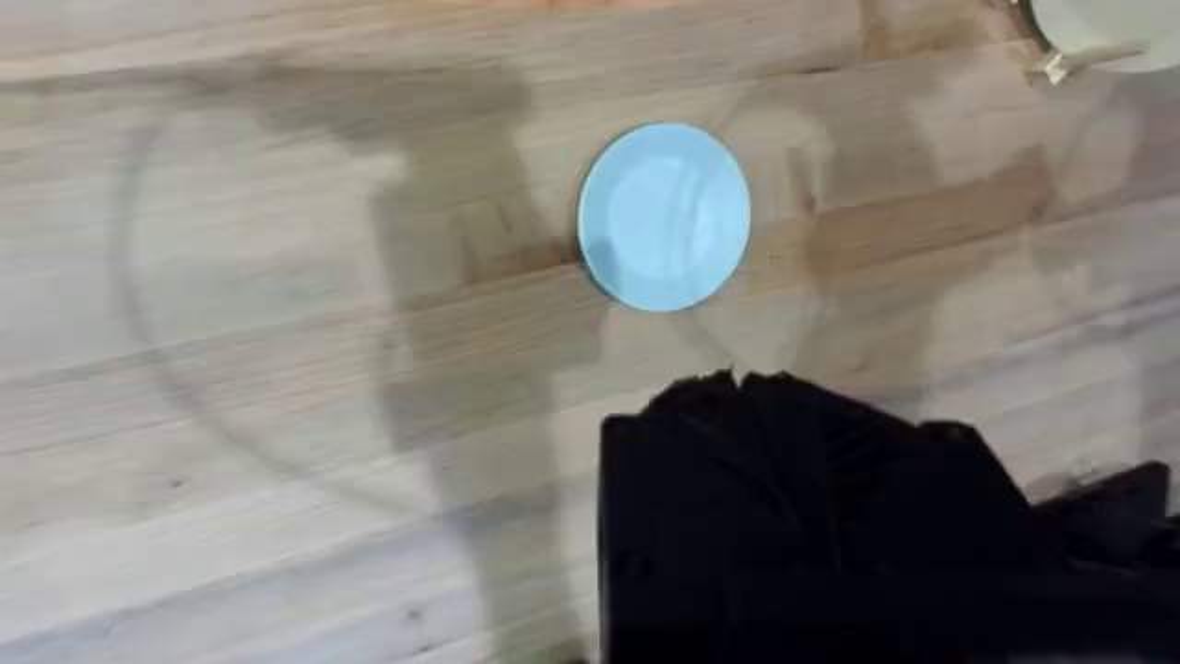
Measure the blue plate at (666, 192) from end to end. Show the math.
Real span ≈ 11.4 cm
Endpoints: (664, 124), (664, 310)
Span in the image = 310 − 124 = 186 px
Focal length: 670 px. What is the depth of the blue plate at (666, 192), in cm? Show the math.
Distance = focal length × real span / span in the image = 670 × 11.4 / 186 = 41.1 cm
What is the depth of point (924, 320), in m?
0.501
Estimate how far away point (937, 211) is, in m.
0.483
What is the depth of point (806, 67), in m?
0.430
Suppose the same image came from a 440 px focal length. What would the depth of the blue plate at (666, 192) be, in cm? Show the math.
Distance = focal length × real span / span in the image = 440 × 11.4 / 186 = 27.0 cm
